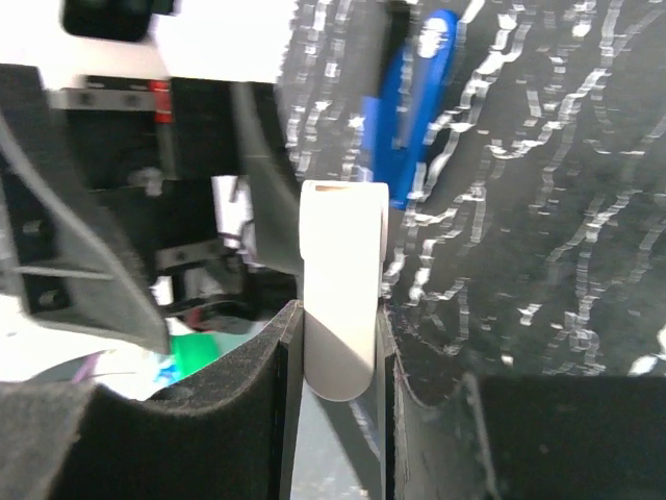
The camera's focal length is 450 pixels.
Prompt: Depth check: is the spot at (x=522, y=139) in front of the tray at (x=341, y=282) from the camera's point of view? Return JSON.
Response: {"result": false}

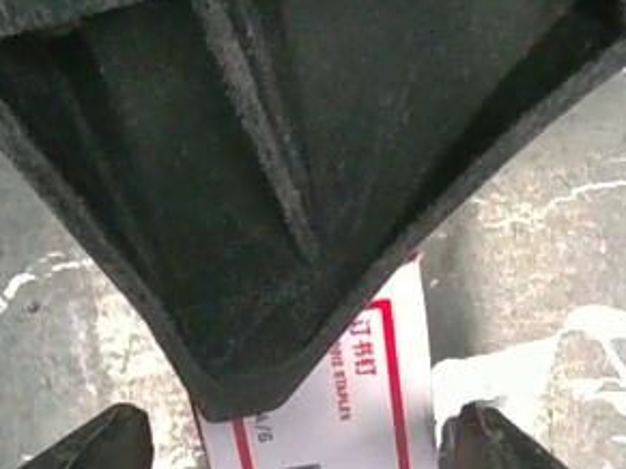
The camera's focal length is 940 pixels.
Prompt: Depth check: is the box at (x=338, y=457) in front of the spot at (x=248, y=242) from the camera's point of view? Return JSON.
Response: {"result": false}

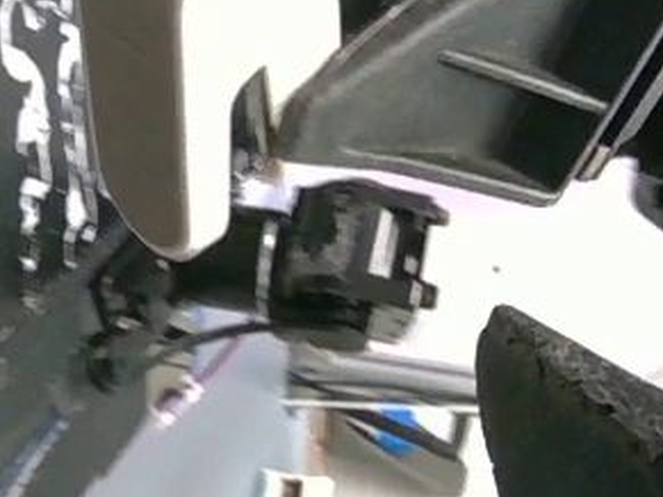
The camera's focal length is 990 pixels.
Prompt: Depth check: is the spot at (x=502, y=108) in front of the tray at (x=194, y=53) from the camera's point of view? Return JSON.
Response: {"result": false}

